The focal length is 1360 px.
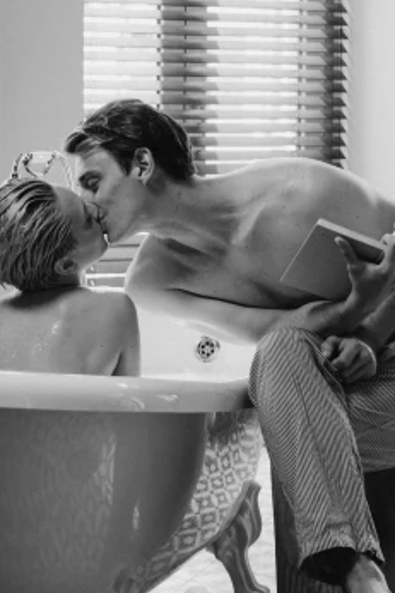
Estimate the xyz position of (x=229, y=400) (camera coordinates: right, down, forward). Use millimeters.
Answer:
(48, 153, 2024)

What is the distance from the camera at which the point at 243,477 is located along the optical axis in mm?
2562

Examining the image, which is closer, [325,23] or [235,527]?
[235,527]

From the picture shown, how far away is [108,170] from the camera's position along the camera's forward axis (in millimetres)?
2422

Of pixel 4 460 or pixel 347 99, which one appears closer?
pixel 4 460

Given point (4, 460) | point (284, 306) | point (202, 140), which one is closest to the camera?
point (4, 460)

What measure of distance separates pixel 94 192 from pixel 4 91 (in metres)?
1.46

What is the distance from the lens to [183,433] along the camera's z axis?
2211mm

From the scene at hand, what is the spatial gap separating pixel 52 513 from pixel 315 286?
0.65 m

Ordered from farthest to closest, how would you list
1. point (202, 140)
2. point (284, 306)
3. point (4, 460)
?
point (202, 140), point (284, 306), point (4, 460)

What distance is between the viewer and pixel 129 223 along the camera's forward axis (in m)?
2.45

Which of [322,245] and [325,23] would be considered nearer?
[322,245]

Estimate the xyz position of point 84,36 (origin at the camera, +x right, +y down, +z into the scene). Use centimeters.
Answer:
(-35, -80, 414)

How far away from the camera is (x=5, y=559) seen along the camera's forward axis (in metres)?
2.05

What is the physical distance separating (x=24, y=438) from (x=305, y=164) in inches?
33.1

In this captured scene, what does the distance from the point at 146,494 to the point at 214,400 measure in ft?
0.86

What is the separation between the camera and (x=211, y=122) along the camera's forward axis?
443cm

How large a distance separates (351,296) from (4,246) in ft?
2.01

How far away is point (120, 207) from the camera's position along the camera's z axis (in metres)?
2.43

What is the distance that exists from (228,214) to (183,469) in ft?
1.77

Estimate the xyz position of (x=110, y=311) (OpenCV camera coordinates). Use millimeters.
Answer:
(-136, 24, 2119)

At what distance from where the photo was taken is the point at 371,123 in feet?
14.8

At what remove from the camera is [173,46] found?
14.3 ft
